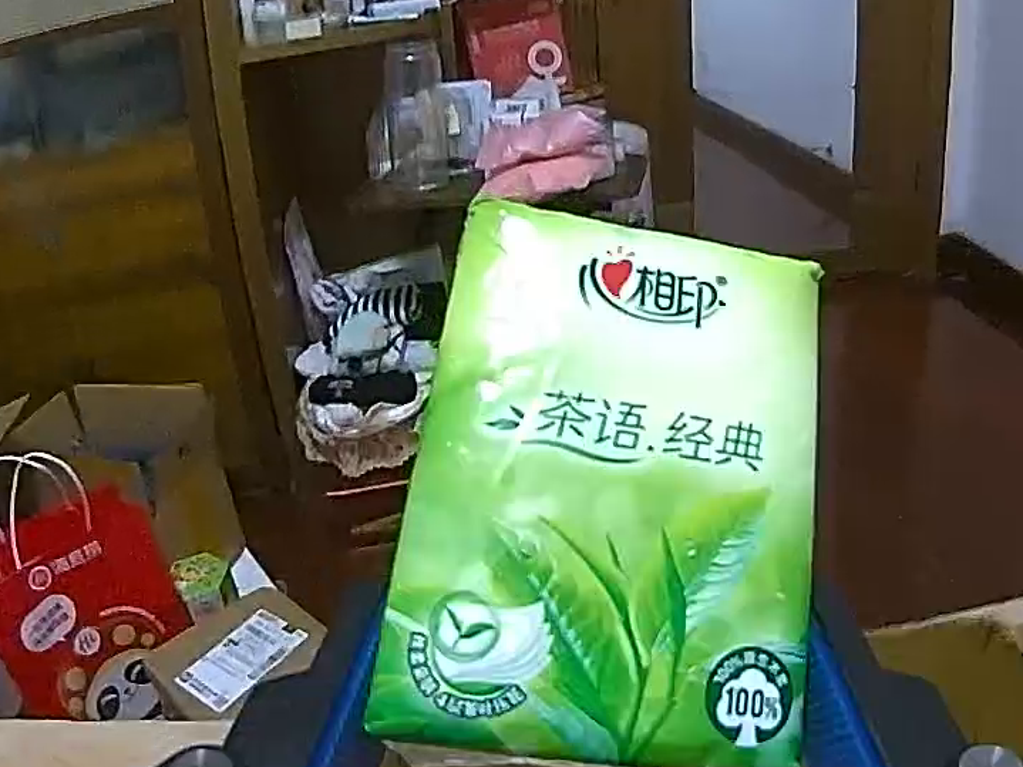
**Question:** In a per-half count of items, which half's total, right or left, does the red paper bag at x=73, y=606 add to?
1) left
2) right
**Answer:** 1

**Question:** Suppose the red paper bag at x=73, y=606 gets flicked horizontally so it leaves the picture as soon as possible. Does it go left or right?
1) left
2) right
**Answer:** 1

